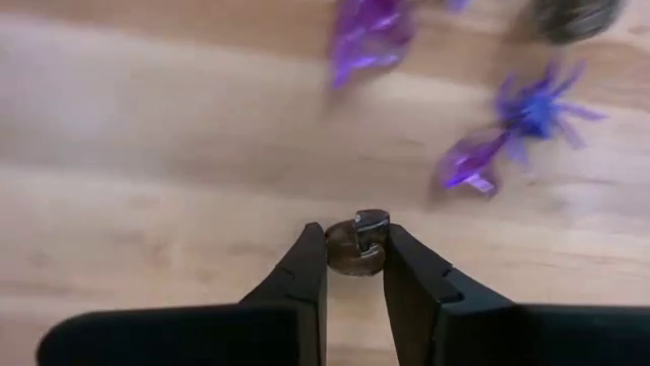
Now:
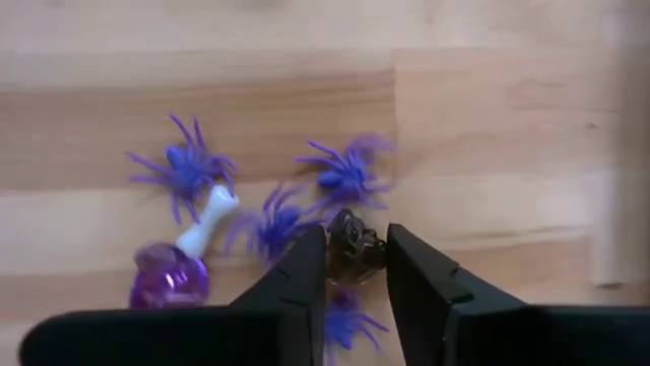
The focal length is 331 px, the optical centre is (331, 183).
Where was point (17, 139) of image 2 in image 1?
out of view
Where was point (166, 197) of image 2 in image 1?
out of view
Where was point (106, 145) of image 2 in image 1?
out of view
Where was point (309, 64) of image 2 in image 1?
out of view
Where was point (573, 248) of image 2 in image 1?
out of view
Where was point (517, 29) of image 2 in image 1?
out of view
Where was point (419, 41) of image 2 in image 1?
out of view
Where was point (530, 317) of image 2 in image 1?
on the gripper
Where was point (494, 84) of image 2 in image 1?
out of view
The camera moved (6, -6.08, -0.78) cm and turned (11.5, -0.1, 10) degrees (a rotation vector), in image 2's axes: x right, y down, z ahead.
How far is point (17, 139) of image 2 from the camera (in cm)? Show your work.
Match in image 1: out of view, so can't triangulate
Depth by eye ≈ 10.3 cm
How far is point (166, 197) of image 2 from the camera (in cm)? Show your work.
Match in image 1: out of view, so can't triangulate
Depth by eye ≈ 10.8 cm
